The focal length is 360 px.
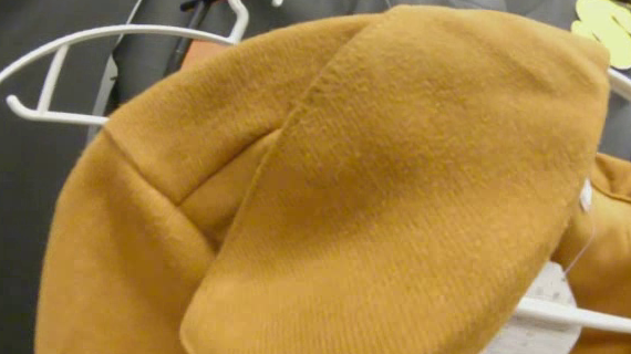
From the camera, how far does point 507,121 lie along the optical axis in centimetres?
6.4

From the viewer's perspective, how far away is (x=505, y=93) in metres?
0.066

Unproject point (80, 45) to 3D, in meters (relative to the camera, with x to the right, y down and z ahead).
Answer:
(-0.638, -0.442, 0.754)

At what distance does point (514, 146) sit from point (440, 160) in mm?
16

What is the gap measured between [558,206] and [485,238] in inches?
0.70

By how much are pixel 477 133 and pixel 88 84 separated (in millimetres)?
1039

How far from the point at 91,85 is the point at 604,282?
1.084m

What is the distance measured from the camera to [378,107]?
2.69 inches

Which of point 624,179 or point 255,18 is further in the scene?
point 255,18

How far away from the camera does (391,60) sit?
0.069 m

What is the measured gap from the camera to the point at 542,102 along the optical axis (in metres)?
0.063

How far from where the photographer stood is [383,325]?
57 millimetres

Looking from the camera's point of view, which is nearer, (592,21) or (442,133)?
(442,133)

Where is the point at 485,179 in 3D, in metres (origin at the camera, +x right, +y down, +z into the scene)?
(0.032, 0.000, 0.063)

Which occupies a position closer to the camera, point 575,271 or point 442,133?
point 442,133

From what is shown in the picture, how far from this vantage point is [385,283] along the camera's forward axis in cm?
6.1

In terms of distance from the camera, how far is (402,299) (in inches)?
2.28

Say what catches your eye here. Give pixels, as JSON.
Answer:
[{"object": "coat", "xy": [340, 256]}]
